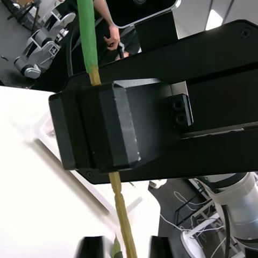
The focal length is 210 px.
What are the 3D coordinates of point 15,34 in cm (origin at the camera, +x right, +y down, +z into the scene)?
(-199.7, -166.8, 372.8)

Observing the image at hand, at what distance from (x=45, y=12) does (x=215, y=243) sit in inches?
259.68

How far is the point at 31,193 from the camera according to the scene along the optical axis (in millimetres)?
451

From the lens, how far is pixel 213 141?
0.117 metres

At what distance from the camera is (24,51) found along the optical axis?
213.0 centimetres

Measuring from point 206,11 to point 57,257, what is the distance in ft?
17.116

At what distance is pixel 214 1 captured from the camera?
4096mm

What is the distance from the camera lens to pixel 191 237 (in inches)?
109.59

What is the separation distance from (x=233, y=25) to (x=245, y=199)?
0.241 m

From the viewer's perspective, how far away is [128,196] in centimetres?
67.2

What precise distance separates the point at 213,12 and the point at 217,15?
0.345 feet

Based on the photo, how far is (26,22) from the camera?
475.1 cm

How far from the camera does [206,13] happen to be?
14.903 ft

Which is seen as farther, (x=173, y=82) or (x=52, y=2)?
(x=52, y=2)

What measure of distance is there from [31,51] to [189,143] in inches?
92.58

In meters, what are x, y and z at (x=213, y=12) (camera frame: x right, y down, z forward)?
(1.721, -2.393, 4.384)

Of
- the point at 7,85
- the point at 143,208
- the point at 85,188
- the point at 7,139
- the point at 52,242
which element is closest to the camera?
the point at 52,242

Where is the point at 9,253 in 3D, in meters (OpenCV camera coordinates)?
(-0.191, 0.199, 0.323)

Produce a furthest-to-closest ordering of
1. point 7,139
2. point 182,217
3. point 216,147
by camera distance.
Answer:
point 182,217
point 7,139
point 216,147

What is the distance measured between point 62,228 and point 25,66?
2112 mm

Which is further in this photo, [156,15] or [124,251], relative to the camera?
[124,251]

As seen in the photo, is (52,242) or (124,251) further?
(124,251)

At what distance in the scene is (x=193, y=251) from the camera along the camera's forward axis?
2587mm
